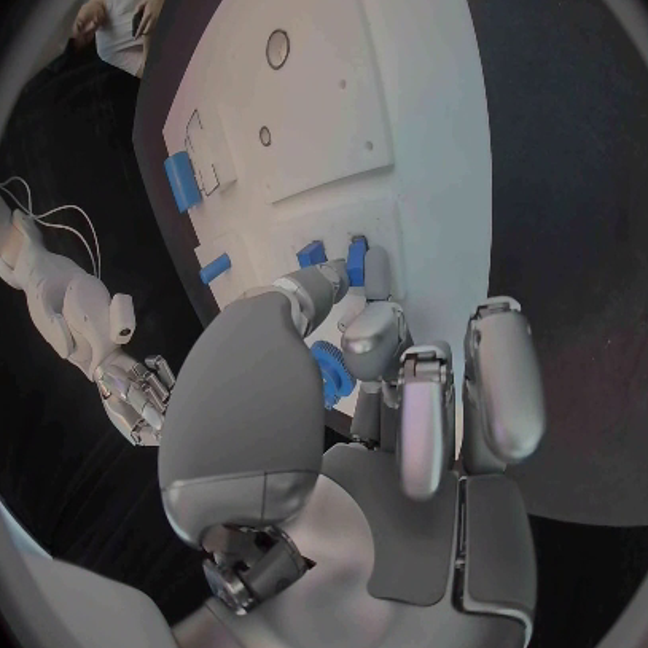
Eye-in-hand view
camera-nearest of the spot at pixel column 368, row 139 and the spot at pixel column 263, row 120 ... the spot at pixel column 368, row 139
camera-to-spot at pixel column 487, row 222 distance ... 8.6 centimeters
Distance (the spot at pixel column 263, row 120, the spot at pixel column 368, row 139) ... 8.8 centimeters
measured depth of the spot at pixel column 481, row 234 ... 9.1 centimeters
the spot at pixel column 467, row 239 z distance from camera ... 9.7 centimeters
